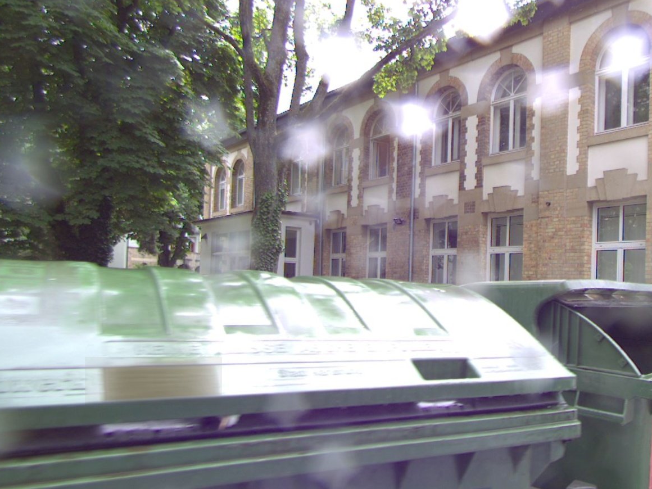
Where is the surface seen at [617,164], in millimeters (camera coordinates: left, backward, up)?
(-6239, -10356, 1549)

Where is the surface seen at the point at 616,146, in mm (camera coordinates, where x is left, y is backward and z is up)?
(-6334, -10544, 1938)

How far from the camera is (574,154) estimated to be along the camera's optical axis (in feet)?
36.9

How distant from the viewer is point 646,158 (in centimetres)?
991

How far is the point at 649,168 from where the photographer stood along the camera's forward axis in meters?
9.89

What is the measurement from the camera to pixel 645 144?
9990 mm

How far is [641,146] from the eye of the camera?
33.2ft

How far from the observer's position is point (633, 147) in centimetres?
1022

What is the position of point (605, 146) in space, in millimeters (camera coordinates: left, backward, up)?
(-6187, -10746, 1952)

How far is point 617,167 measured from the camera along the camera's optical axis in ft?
34.0

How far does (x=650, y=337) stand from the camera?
96.3 inches

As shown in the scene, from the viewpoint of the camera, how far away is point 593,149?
1097 centimetres
